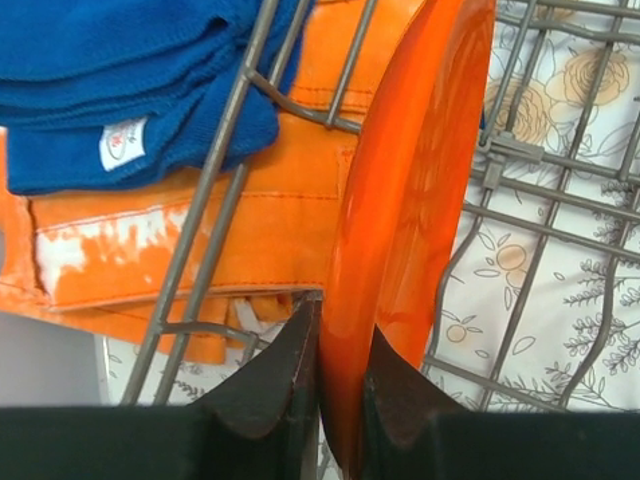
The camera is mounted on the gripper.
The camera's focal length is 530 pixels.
Compute the depth of the point at (137, 98) in camera coordinates.
21.6 cm
In this picture, how far from the camera is the point at (85, 34)?
21.9 cm
Judge whether the point at (14, 93) lies more than 53 cm away from the camera.
no
